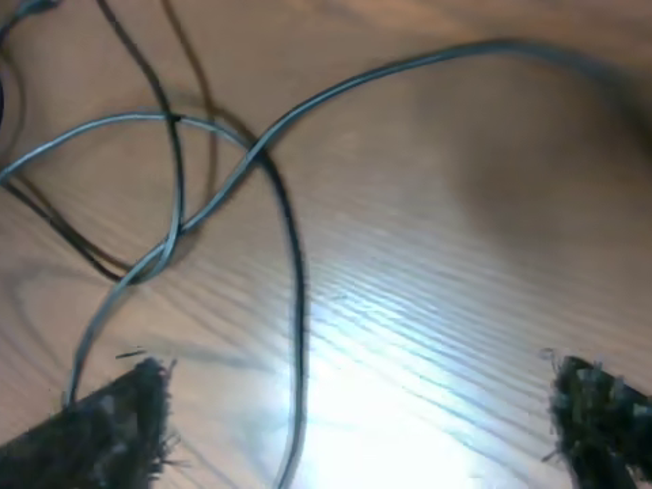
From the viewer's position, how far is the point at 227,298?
0.24m

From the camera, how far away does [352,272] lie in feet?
0.70

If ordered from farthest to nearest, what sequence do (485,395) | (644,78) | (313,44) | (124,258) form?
(124,258) > (313,44) > (485,395) > (644,78)

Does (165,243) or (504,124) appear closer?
(504,124)

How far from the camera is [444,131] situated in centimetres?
19.1

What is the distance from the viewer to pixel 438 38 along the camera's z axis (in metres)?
0.19

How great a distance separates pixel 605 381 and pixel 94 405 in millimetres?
96

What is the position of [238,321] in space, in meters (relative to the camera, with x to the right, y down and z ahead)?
(-0.047, 0.041, 0.240)

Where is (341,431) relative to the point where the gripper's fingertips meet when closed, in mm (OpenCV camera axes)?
(3, 58, 124)

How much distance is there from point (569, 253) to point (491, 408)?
7.5 cm

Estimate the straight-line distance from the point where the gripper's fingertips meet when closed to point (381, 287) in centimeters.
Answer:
11.5

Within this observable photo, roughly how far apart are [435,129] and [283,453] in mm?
180

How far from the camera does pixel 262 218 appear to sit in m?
0.23

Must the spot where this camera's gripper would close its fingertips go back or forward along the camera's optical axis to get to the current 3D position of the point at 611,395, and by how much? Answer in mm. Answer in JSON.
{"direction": "back", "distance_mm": 20}

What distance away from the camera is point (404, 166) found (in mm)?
199

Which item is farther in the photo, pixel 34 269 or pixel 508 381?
pixel 34 269

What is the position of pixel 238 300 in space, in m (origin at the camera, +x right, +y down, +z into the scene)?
(-0.047, 0.030, 0.240)

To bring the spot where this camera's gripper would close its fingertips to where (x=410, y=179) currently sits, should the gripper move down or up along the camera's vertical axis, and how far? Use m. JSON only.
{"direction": "up", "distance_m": 0.064}

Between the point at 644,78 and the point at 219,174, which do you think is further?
the point at 219,174

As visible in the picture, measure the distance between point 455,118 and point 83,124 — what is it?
0.741ft

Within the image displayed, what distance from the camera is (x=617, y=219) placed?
0.543ft

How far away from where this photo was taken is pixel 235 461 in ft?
0.81

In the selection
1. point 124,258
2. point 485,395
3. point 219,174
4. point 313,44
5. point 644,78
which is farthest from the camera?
point 124,258

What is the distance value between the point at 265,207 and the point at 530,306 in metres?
0.14

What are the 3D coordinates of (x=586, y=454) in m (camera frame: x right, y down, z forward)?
(0.052, 0.042, 0.084)

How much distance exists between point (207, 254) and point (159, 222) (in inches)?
1.50

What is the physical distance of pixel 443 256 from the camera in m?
0.19
